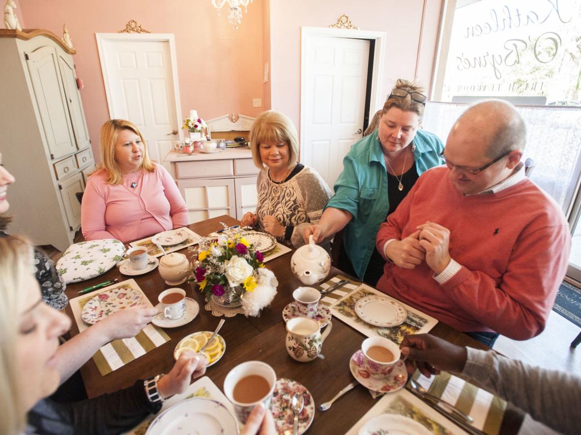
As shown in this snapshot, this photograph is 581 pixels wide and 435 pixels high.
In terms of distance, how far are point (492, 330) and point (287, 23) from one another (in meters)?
3.75

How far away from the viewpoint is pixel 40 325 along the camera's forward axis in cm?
48

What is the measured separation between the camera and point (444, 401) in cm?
72

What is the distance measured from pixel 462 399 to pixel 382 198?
102 centimetres

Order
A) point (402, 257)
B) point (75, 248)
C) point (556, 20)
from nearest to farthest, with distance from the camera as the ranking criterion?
point (402, 257) < point (75, 248) < point (556, 20)

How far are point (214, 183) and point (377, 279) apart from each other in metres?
2.37

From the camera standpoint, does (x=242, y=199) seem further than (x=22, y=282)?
Yes

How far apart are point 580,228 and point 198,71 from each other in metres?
4.64

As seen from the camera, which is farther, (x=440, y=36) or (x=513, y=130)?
(x=440, y=36)

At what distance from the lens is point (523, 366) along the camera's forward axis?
69 cm

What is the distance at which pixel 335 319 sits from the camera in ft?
3.29

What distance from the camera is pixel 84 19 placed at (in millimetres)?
3686

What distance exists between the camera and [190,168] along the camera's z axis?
11.1 ft

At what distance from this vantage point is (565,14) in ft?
8.88

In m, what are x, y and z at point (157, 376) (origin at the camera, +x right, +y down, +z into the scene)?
(-0.32, 0.38, 0.71)

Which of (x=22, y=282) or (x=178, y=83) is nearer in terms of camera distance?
(x=22, y=282)

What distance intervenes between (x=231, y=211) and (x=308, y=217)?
6.79 feet

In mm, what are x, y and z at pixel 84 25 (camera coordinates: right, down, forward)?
(-2569, -2396, 3707)

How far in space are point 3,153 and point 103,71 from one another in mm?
1748

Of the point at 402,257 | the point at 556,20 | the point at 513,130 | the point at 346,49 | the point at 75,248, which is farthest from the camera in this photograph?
the point at 346,49

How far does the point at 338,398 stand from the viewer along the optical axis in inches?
28.7

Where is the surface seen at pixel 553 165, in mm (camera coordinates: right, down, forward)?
(2342, -465, 2793)

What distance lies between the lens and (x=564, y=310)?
2.40 metres
